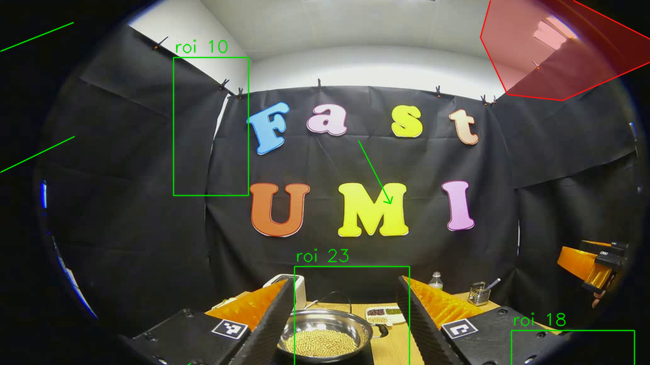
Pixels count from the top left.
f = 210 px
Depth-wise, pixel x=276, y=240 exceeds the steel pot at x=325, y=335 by 52 centimetres.
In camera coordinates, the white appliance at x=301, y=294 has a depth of 65 centimetres.
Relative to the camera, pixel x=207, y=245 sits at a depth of 87 centimetres.
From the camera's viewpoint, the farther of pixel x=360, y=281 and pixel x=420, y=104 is pixel x=420, y=104.
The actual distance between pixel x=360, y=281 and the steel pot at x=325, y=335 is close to 46 centimetres.
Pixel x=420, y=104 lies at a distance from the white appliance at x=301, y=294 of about 132 centimetres.
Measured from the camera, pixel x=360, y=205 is 93 centimetres away.
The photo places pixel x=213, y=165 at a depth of 103 centimetres.
